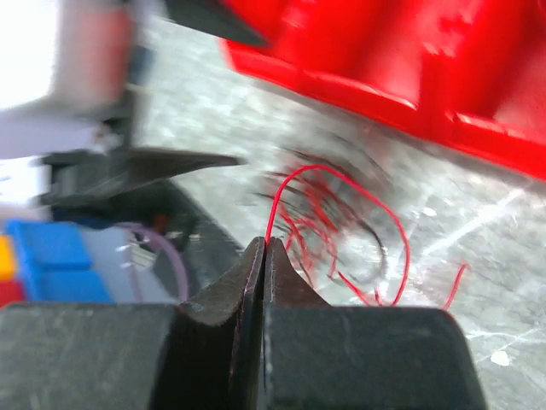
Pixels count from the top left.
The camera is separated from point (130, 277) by 20.4 inches.
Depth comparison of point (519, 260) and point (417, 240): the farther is point (417, 240).
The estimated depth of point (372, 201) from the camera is 11.3 inches.
